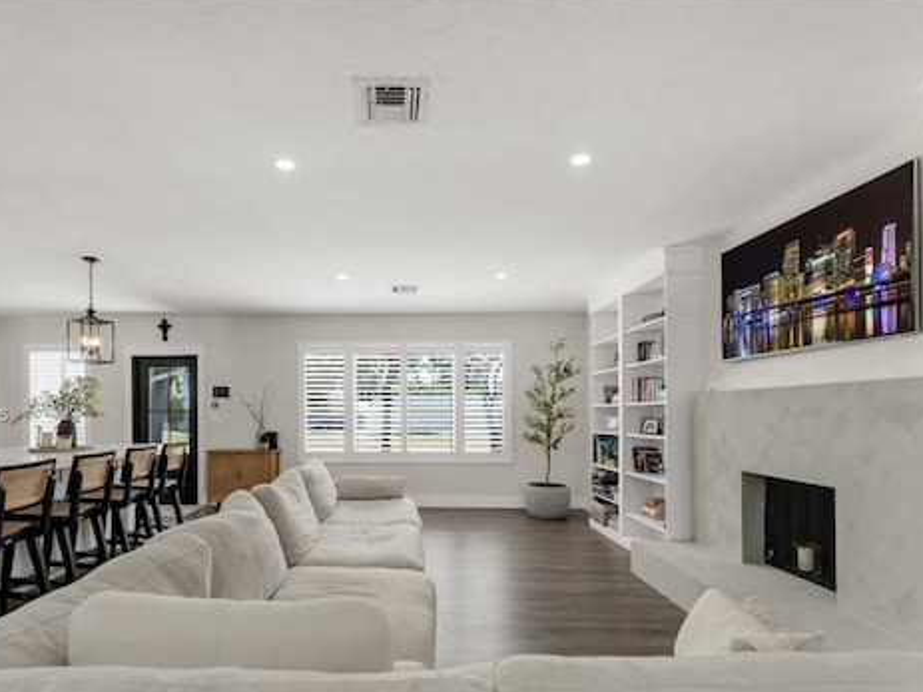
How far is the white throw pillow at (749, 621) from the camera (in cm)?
129.6
